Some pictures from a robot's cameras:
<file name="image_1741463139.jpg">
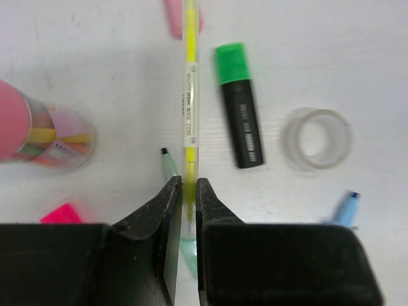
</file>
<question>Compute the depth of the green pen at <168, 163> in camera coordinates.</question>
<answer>Approximately 210 mm.</answer>
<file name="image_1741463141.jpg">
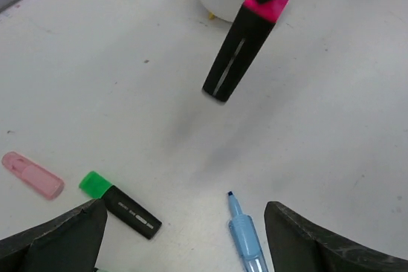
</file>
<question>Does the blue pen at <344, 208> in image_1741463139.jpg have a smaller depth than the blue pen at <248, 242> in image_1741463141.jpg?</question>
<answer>Yes.</answer>
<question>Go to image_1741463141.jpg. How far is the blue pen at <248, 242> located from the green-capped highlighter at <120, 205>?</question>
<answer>Approximately 148 mm.</answer>
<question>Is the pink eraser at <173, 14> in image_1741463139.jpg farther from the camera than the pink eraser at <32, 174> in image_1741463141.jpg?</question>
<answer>No.</answer>
